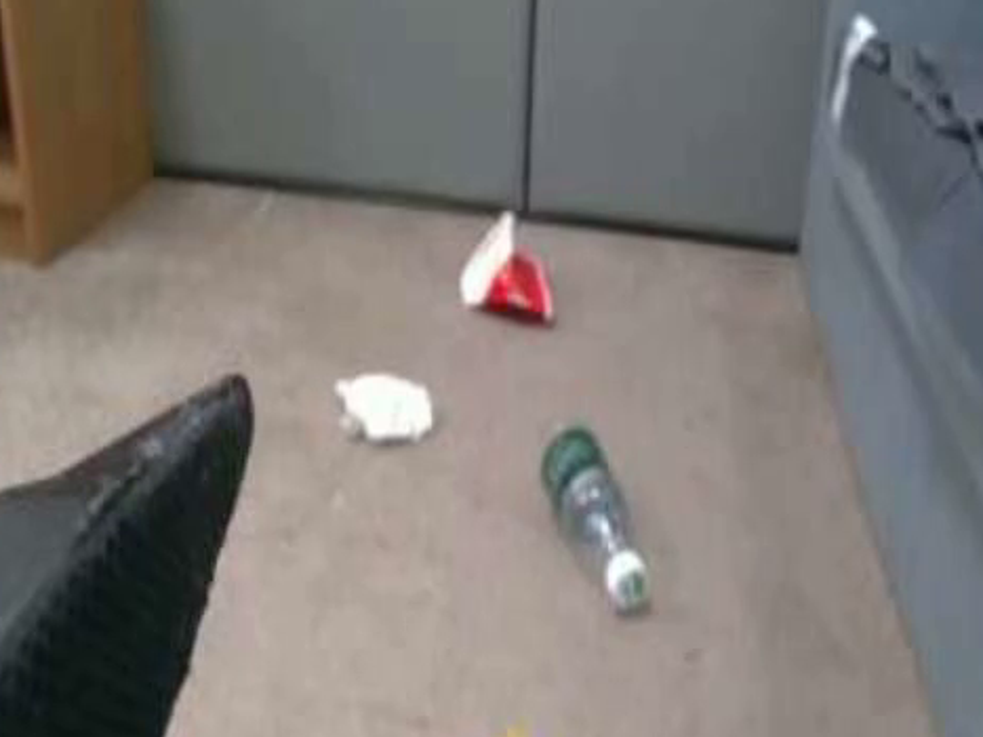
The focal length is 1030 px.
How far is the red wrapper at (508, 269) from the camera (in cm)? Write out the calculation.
Physical size: about 9.9 cm
Endpoints: (464, 269), (544, 269)
Size in the image = 544 - 464 = 80 px
Depth = focal length * physical size / size in the image = 1030 * 9.9 / 80 = 127.5 cm
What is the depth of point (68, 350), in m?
1.066
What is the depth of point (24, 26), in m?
1.129
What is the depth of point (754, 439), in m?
1.055
